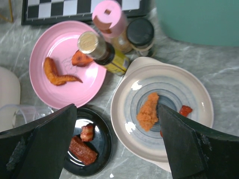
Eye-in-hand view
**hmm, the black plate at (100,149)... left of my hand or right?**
left

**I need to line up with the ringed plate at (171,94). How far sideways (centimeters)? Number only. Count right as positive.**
+9.9

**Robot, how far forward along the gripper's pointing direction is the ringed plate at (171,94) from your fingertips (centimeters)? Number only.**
9.3

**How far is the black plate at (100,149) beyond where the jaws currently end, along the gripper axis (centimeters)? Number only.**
2.1

